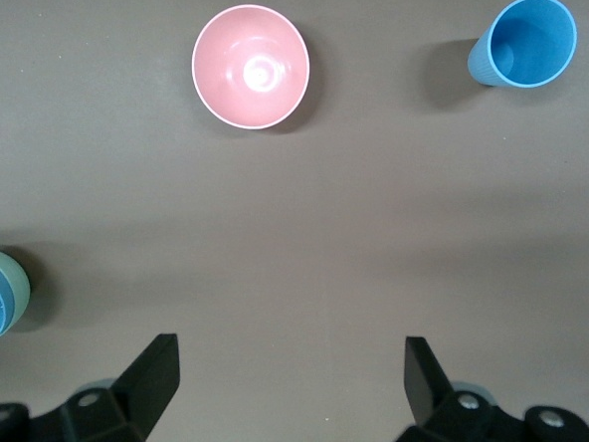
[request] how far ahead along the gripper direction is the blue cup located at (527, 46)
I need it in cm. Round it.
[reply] Around 29 centimeters to go.
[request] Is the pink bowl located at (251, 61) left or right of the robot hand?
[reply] Left for the pink bowl located at (251, 61).
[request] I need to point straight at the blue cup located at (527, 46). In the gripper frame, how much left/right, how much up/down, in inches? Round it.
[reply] In the gripper frame, pointing the fingers straight at the blue cup located at (527, 46) calls for a shift of 10 inches right and 8 inches up.
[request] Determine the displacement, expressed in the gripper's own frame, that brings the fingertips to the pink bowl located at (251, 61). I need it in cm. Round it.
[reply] In the gripper's frame, the offset from the fingertips to the pink bowl located at (251, 61) is 7 centimeters left, 20 centimeters up and 34 centimeters forward.
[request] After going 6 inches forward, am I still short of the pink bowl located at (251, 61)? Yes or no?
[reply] yes
